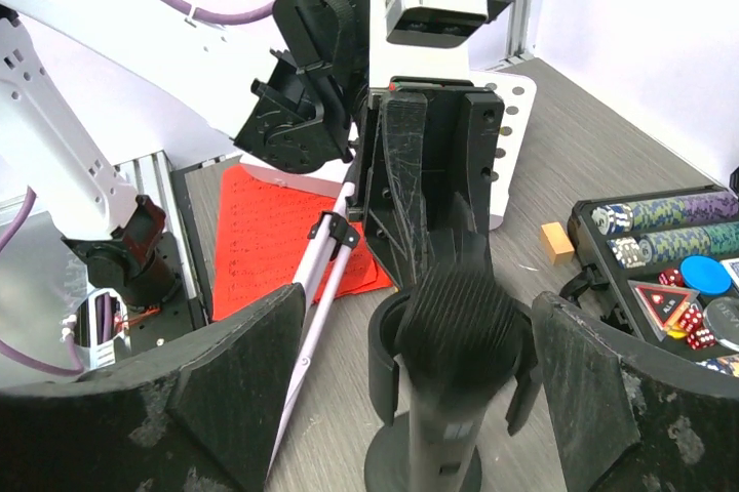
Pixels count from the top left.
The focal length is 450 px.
Pick the one farther from the gripper's fingertips: the black stand at pixel (387, 460) or the small tan block at pixel (556, 243)?
the small tan block
Looking at the picture, would you say the black clip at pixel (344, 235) is left or right of the small tan block at pixel (556, 243)?
left
Assess: does a 0.12 metres forward motion of the gripper take the fingertips past the black clip?
no
In the camera image, is the black stand at pixel (387, 460) up or down from the black clip?
down
